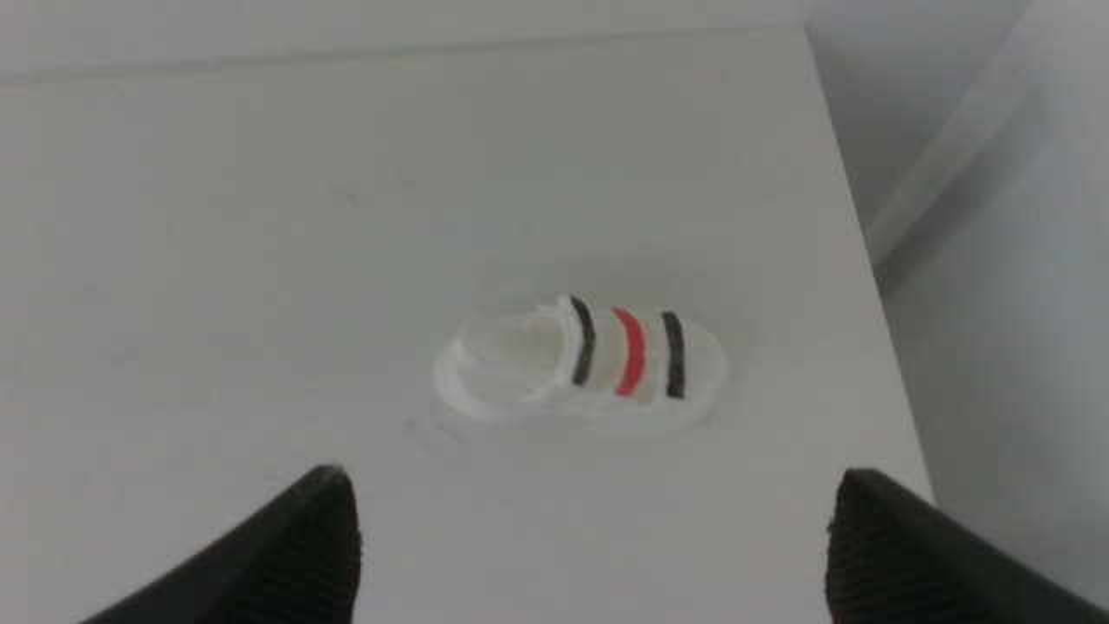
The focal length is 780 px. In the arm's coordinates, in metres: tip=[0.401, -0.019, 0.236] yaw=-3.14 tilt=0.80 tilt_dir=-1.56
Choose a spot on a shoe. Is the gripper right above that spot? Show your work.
Shoe: pixel (581, 361)
Where the gripper would land: below the picture
Error right in the picture: about 0.003 m
Error up in the picture: about 0.103 m
Picture right, in the arm's axes = (cos(yaw), sin(yaw)) = (cos(-3.14), sin(-3.14)) = (-1.000, -0.002)
Picture up, in the arm's axes = (-sin(yaw), cos(yaw)) = (0.002, -1.000)
Move = error right * picture right + error up * picture up = 0.003 * (-1.000, -0.002) + 0.103 * (0.002, -1.000) = (-0.003, -0.103) m
Goal = tip + move = (0.401, -0.019) + (-0.003, -0.103) = (0.398, -0.122) m
Distance to move = sqrt((-0.003)^2 + (-0.103)^2) = 0.103 m
Lined up (within 0.02 m)? 0.103 >= 0.02, so no
